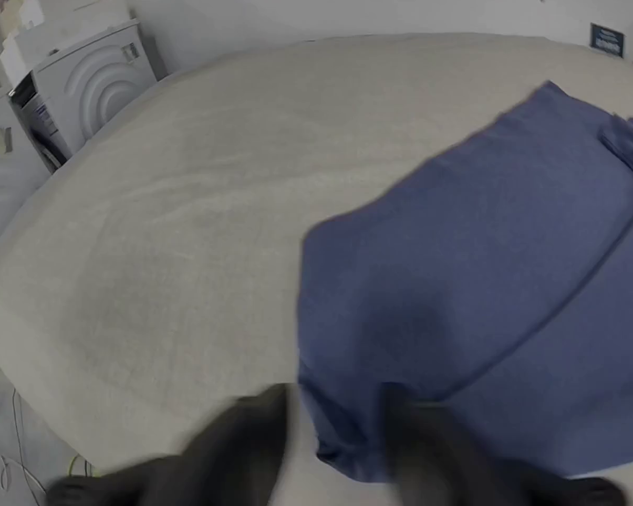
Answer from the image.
the surface at x=126, y=180 rearward offset from the surface at x=128, y=409 = 21.5 cm.
the surface at x=128, y=409 to the surface at x=185, y=111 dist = 54.9 cm.
3D dist the surface at x=408, y=127 to the surface at x=427, y=322 = 22.4 cm.
measured distance the surface at x=367, y=466 to the surface at x=126, y=180 = 44.1 cm.
extra depth of the surface at x=408, y=127 over the surface at x=367, y=466 = 17.7 cm.
